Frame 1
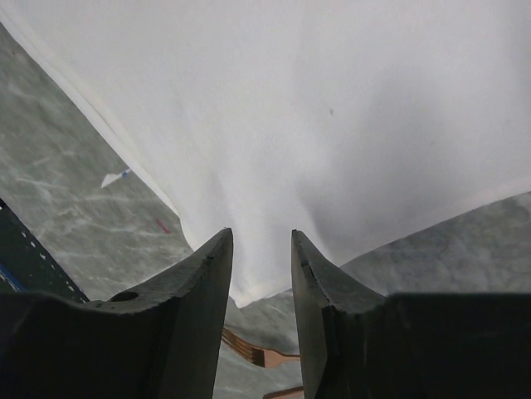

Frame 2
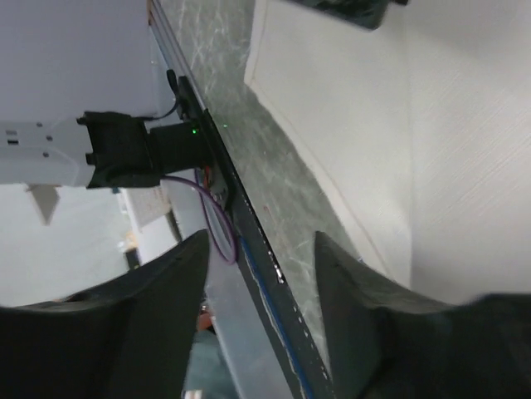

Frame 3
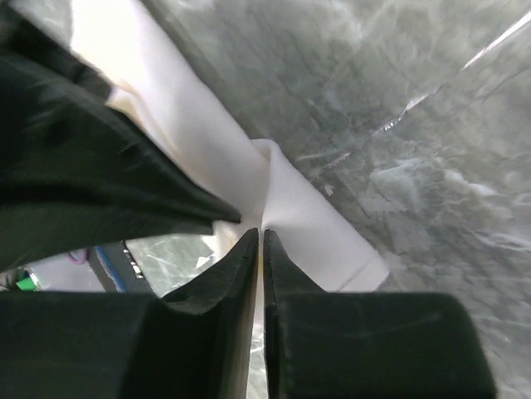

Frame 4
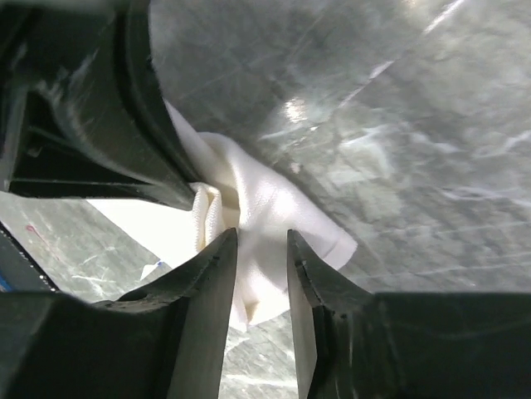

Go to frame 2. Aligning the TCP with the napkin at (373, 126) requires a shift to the right.
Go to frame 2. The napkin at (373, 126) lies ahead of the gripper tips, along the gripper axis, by 49 millimetres.
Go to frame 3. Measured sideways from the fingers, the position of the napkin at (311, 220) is 25 millimetres to the right.
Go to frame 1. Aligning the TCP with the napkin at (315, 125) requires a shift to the right.
